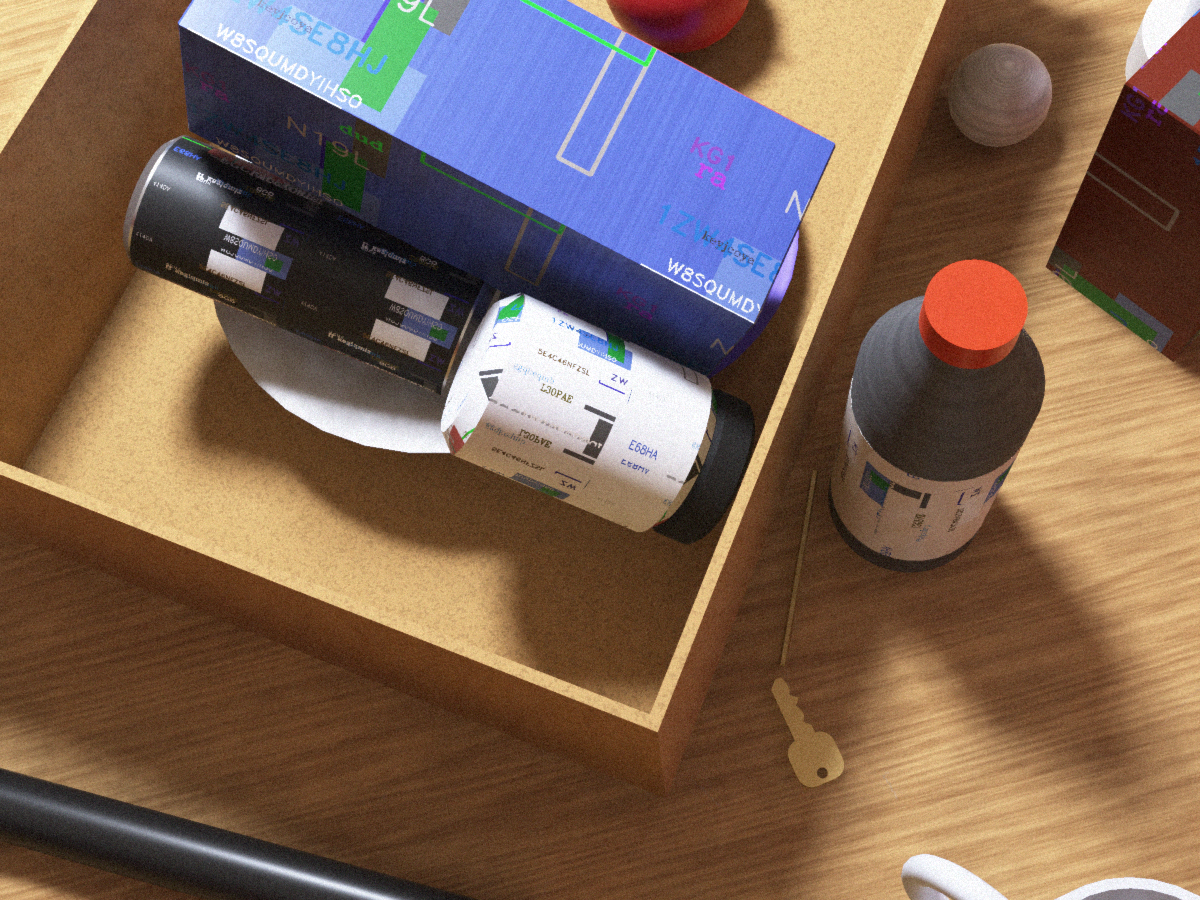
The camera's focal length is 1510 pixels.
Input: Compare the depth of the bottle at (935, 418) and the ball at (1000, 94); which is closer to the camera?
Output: The bottle, I think.
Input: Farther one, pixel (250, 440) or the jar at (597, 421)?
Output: Pixel (250, 440), by depth.
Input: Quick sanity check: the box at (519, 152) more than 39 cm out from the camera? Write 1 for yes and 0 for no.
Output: 1
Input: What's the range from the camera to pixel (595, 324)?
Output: 54.7 cm from the camera.
